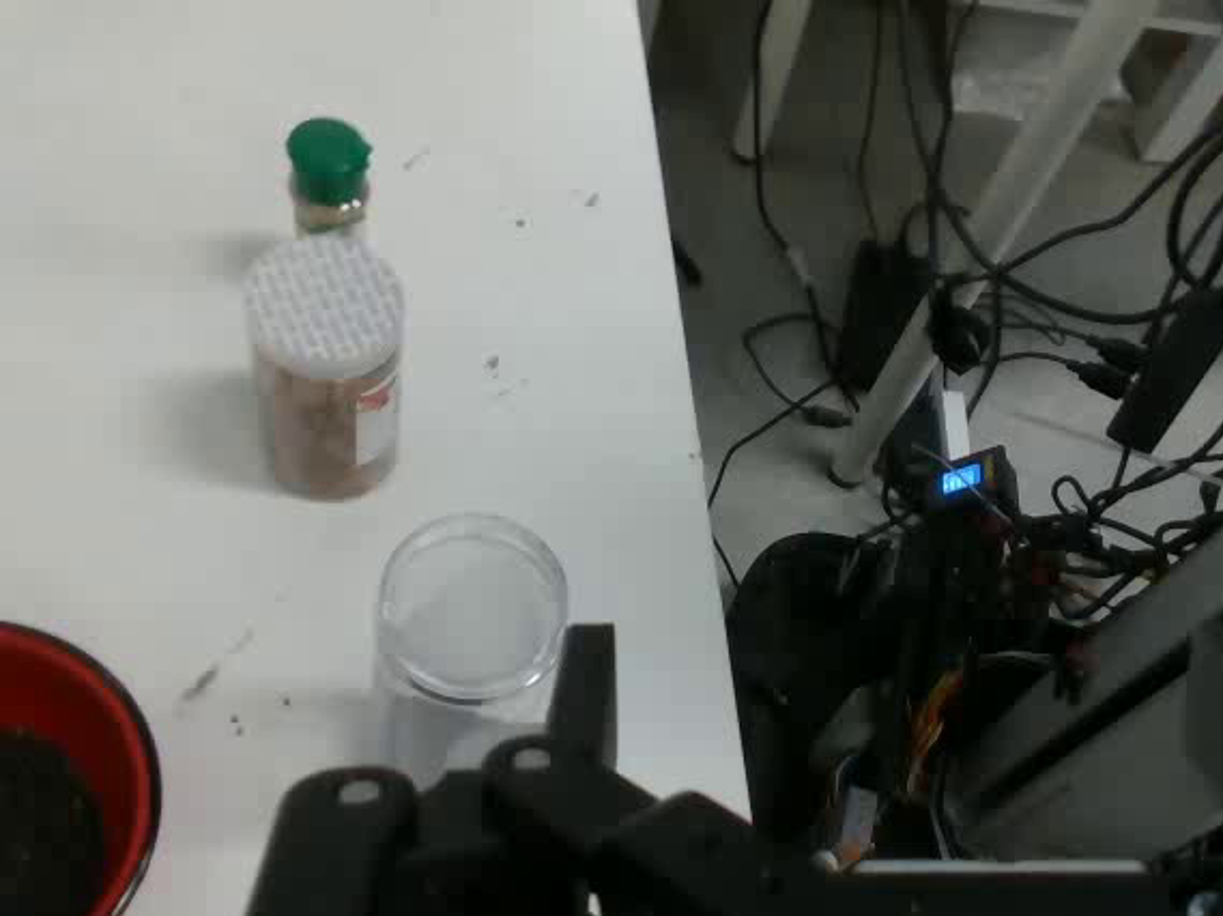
Query: gripper aperture needed for the white lid at column 323, row 299, in cm? Use a full sentence.
Result: To grasp the white lid at column 323, row 299, the gripper must open about 6.2 centimeters.
